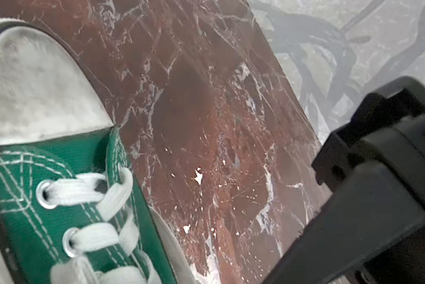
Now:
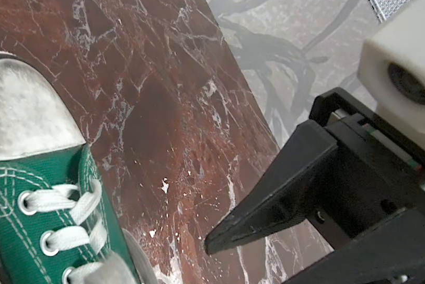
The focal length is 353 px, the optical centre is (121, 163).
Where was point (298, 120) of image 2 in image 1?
[337, 110]
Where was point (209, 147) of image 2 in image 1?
[244, 134]
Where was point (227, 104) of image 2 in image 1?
[260, 89]
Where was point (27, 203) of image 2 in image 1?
[47, 195]
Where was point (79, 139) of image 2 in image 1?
[106, 121]
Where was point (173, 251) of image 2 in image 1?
[210, 249]
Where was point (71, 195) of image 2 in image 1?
[98, 186]
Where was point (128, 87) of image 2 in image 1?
[157, 68]
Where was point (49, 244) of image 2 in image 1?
[73, 244]
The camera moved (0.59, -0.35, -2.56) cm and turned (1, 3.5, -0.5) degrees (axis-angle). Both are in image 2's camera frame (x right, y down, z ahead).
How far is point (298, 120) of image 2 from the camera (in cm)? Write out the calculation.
In image 1: (337, 110)
Lens distortion: small
Without the rotation = (337, 110) rotated by (-1, -3.5, 0.5) degrees = (308, 120)
Parallax in x = 308 - 298 = 10 px
Pixels from centre = 308 - 121 = 187 px
Depth = (focal length · move right - pixels from centre · move ahead) / parallax = (353 · 0.59 - 187 · (-2.56)) / 10 = (208.27 - (-478.72)) / 10 = 686.99 / 10 = 68.7 cm
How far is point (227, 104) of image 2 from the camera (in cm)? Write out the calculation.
In image 1: (260, 89)
Lens distortion: small, but non-square pixels can throw off triangulation
Depth by eye ≈ 50.6 cm
